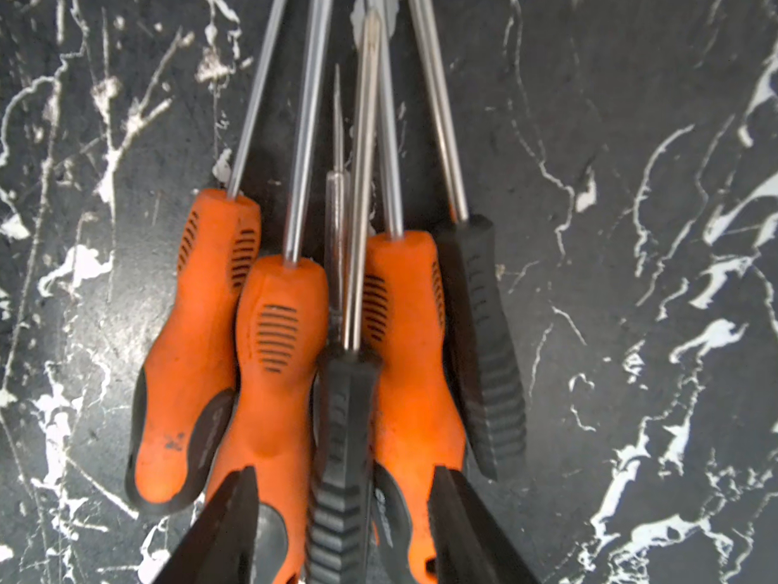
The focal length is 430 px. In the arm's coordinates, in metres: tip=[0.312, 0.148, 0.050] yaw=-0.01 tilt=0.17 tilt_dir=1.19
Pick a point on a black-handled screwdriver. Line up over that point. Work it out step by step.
Black-handled screwdriver: at (346, 403)
Spot straight below the gripper: (349, 461)
Error right in the image ≈ -0.001 m
Error up in the image ≈ 0.014 m
Image right, in the arm's axes = (cos(yaw), sin(yaw)) = (cos(-0.01), sin(-0.01)) = (1.000, -0.010)
Image up, in the arm's axes = (-sin(yaw), cos(yaw)) = (0.010, 1.000)
Move = error right * image right + error up * image up = -0.001 * (1.000, -0.010) + 0.014 * (0.010, 1.000) = (-0.001, 0.014) m
Goal = tip + move = (0.312, 0.148) + (-0.001, 0.014) = (0.311, 0.162) m
Length of the move = sqrt((-0.001)^2 + 0.014^2) = 0.014 m
Lined up already (within 0.02 m)? 0.014 < 0.02, so yes
